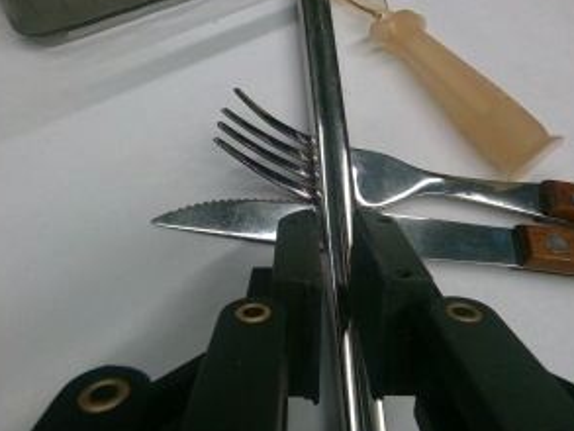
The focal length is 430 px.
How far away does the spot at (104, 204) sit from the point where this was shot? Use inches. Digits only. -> 5.0
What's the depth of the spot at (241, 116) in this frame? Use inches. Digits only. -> 5.8
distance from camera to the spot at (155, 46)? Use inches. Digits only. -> 6.3
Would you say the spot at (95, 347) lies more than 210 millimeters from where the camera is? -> nope
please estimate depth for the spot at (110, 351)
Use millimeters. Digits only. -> 107
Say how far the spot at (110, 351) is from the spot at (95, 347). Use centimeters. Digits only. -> 0.4
